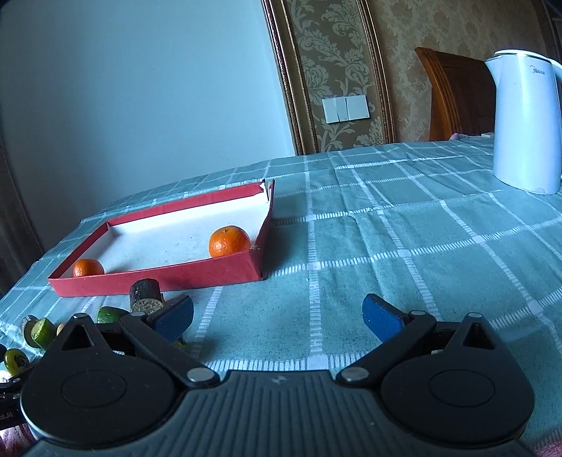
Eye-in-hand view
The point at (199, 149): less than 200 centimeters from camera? yes
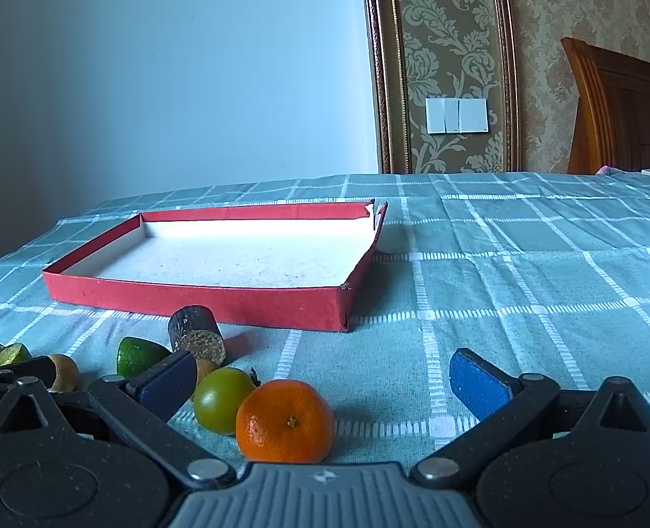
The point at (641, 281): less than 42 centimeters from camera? yes
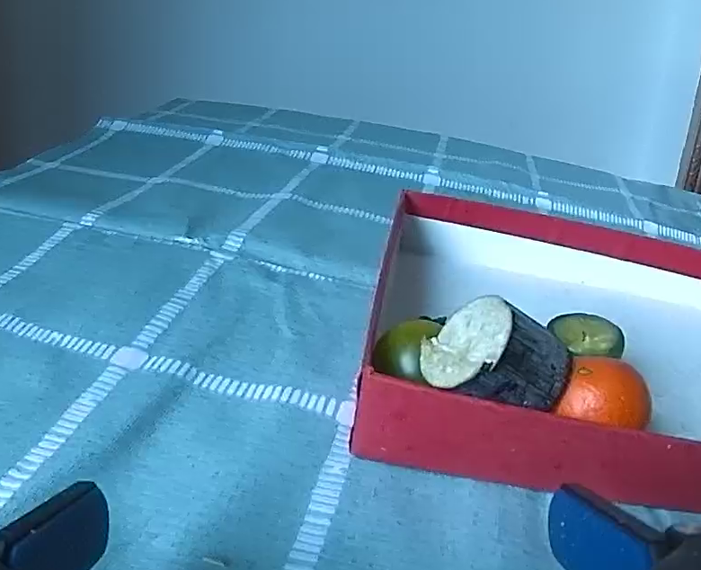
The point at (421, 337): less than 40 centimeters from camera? yes
